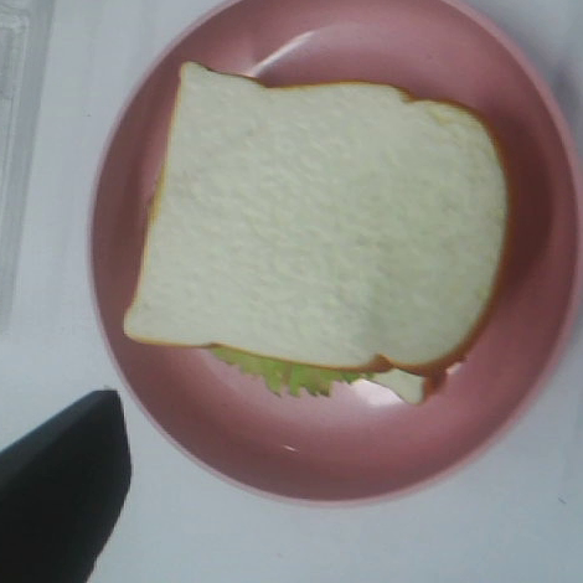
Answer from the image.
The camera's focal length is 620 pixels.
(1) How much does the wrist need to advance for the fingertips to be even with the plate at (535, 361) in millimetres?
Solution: Approx. 92 millimetres.
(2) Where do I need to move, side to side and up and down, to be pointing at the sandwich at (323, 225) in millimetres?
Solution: Go 11 millimetres to the left and 6 millimetres up.
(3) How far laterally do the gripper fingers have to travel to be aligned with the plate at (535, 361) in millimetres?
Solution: Approximately 65 millimetres to the right.
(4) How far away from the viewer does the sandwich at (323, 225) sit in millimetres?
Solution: Approximately 222 millimetres.
